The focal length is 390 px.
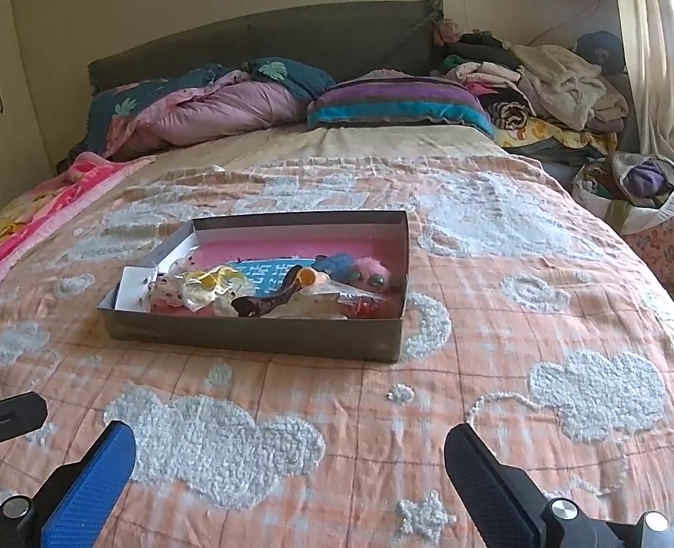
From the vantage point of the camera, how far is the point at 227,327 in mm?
308

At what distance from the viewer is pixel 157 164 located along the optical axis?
1.176m

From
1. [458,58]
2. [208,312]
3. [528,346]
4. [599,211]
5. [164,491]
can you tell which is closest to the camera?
[164,491]

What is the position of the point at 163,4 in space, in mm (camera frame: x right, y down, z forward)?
(-1008, -1767, 1810)

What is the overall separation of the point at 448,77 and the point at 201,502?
179.9cm

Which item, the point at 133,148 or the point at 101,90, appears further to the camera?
the point at 101,90

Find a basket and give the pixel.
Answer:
(649,204)

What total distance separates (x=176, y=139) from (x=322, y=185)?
919 millimetres

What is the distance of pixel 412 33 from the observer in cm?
177.2

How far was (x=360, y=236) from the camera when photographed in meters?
0.484

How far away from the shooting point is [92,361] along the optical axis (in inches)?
12.48

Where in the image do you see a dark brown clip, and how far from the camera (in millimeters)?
(274, 300), 334 millimeters

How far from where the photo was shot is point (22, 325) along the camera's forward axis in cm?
38.4

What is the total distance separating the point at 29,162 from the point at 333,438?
3.106m

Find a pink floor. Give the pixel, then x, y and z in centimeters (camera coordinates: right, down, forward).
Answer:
(241,250), at (-12.4, -3.1, 49.0)

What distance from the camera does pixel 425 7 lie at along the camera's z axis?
1.737m

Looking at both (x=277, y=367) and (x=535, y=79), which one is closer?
(x=277, y=367)

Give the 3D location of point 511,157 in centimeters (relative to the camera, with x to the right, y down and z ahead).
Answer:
(38.9, -26.5, 76.3)

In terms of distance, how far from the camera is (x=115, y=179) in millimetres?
1043

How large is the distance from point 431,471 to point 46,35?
3.244 meters
